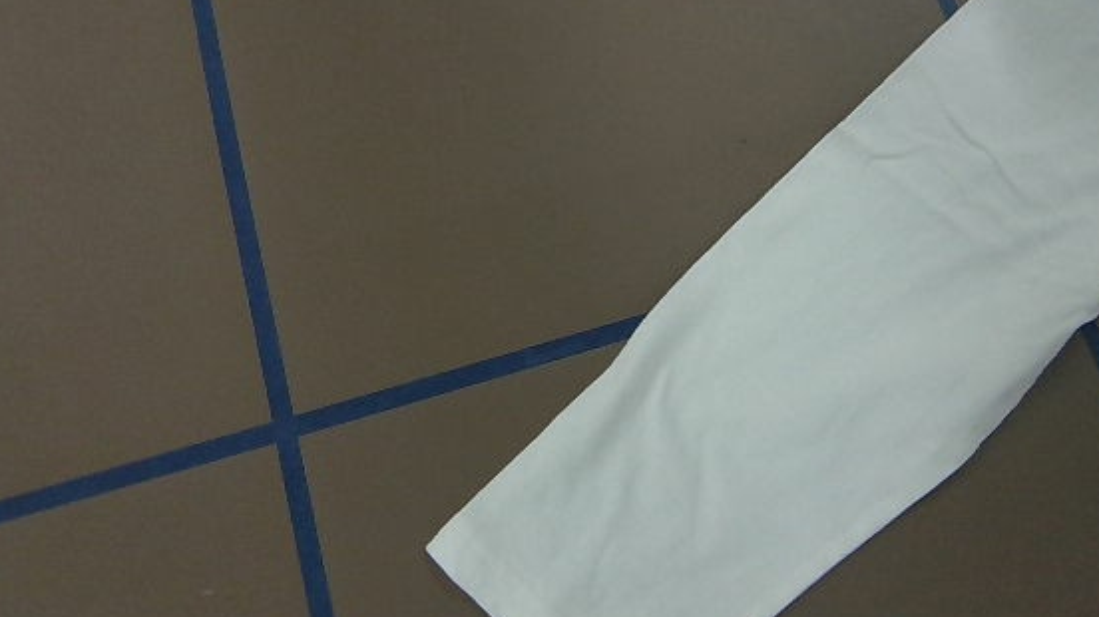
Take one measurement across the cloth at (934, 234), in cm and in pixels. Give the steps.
True size ≈ 15.8 cm
Opposite edges: (829, 134), (1057, 351)
Size in pixels = √((1057 − 829)² + (351 − 134)²) = 315 px
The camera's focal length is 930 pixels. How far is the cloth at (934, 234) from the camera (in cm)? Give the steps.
Depth = focal length × true size ÷ size in pixels = 930 × 15.8 ÷ 315 = 46.6 cm
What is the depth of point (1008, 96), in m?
0.516
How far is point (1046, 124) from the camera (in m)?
0.513
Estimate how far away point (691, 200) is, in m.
0.484
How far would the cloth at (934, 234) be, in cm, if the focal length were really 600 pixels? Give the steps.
Depth = focal length × true size ÷ size in pixels = 600 × 15.8 ÷ 315 = 30.1 cm
